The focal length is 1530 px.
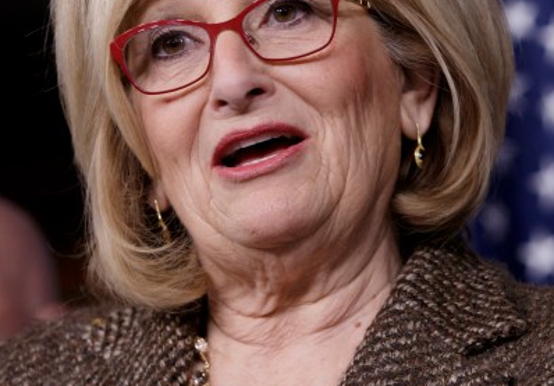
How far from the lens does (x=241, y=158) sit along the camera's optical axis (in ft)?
6.53

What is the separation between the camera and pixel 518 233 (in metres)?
3.67

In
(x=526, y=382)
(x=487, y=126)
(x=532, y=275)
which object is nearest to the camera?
(x=526, y=382)

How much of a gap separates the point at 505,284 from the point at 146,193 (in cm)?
55

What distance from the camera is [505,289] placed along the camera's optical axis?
6.55 ft

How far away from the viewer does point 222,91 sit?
194 cm

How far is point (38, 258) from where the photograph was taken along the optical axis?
3977 millimetres

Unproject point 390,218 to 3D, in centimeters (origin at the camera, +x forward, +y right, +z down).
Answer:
(213, 16, 3)

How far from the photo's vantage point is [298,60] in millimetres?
1978

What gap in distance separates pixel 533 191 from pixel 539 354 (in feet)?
6.27

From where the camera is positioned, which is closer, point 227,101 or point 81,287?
point 227,101

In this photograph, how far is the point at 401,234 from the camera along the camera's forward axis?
217cm

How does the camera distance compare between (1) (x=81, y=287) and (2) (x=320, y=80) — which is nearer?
(2) (x=320, y=80)

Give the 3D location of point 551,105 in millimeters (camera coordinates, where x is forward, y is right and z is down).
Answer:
(3766, 676, -216)

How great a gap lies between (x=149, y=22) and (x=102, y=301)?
1.73 ft

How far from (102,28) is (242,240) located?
0.36 meters

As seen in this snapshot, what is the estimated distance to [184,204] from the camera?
2048mm

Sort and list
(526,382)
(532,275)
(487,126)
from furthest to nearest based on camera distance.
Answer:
(532,275), (487,126), (526,382)

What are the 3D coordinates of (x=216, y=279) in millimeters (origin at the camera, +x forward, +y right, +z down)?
(2104, -83, 118)

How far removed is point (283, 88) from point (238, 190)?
145 millimetres

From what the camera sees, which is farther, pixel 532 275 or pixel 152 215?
pixel 532 275

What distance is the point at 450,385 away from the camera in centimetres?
181

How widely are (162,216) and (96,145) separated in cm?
14
